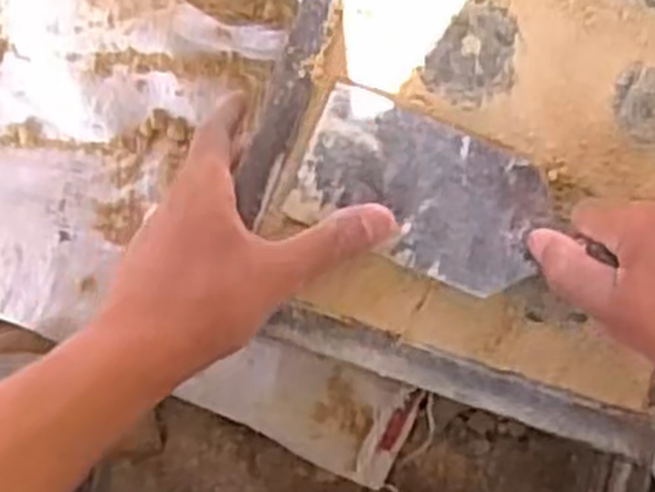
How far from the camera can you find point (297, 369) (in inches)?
21.62

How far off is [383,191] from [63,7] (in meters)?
0.214

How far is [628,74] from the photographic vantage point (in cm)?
45.7

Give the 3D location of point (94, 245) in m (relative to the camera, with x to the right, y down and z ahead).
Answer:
(-0.127, 0.000, 0.540)

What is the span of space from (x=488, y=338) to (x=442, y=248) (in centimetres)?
5.0

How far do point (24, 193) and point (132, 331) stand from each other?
20.7cm

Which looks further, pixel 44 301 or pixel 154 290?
pixel 44 301

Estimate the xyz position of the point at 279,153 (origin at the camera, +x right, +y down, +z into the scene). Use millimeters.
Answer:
(-22, -44, 452)

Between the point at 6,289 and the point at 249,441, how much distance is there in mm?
159

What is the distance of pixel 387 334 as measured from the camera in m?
0.447

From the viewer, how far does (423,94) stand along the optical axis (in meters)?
0.453

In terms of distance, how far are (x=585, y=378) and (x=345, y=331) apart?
12.1cm

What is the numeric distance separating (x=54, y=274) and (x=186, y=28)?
0.153 m

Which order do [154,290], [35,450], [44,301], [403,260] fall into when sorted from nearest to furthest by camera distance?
[35,450], [154,290], [403,260], [44,301]

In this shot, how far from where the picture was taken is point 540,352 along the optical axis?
453 millimetres

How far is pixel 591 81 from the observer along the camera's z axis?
457 millimetres

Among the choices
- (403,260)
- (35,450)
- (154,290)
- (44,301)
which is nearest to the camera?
(35,450)

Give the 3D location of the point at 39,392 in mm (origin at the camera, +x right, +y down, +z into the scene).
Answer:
(-94, 48, 325)

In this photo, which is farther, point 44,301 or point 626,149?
point 44,301

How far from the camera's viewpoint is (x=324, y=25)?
1.491 ft

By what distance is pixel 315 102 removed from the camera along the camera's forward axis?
1.485ft

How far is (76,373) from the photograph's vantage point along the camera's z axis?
34.0cm

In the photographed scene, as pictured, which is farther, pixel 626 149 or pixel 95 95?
pixel 95 95
